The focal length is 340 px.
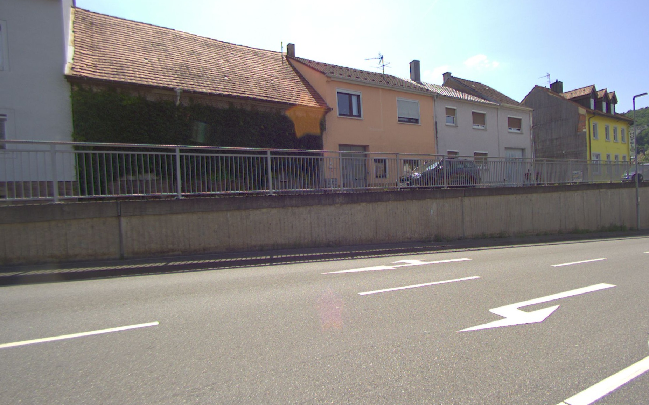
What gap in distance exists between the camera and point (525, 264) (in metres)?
8.41

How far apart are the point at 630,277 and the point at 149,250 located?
35.3 ft

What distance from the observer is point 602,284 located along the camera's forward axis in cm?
654

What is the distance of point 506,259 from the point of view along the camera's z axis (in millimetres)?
9279

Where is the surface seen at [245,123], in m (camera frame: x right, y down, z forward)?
(-3.71, -3.53, 16.21)

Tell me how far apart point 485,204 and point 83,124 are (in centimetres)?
1617

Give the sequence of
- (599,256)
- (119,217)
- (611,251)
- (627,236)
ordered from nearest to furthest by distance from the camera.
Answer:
(119,217) < (599,256) < (611,251) < (627,236)

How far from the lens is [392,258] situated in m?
9.45

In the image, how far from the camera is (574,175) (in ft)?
61.8

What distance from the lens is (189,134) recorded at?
14925 mm

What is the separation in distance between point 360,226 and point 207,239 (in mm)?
4920

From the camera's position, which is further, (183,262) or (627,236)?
(627,236)

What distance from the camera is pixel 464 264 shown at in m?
8.43

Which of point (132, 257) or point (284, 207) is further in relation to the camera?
point (284, 207)

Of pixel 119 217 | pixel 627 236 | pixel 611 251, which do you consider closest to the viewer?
pixel 119 217

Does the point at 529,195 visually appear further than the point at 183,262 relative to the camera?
Yes

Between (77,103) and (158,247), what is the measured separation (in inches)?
315

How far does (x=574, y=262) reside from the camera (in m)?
8.81

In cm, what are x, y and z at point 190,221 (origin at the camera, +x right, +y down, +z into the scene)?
(-341, 46, 887)

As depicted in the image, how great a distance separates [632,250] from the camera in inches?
443

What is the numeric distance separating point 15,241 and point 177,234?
305 centimetres

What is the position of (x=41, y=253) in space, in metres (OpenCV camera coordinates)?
(-5.97, 1.04, 7.38)

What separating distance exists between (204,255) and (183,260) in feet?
2.34
